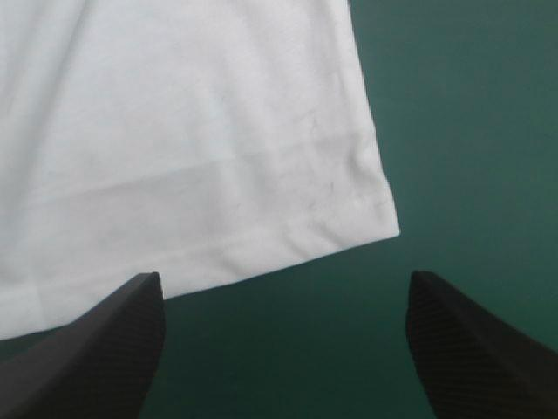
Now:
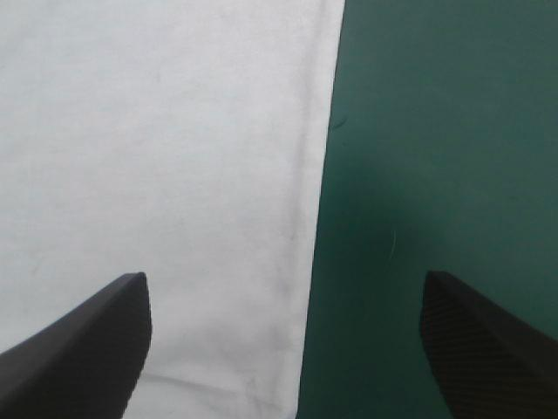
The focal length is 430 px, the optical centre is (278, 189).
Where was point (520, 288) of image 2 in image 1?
out of view
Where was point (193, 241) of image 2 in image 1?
out of view
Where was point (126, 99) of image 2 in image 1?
out of view
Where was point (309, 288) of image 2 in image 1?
out of view
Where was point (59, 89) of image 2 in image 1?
out of view
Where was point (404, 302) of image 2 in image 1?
out of view
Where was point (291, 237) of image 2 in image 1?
out of view
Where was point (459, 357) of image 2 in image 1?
on the gripper
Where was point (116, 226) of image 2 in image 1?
out of view
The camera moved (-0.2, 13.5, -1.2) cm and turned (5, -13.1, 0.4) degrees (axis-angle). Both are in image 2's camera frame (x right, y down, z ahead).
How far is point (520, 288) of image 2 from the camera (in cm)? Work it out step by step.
Same point in image 1: out of view, so can't triangulate
Estimated depth ≈ 20.6 cm
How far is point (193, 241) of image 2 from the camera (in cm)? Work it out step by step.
Same point in image 1: out of view, so can't triangulate
Estimated depth ≈ 23.0 cm
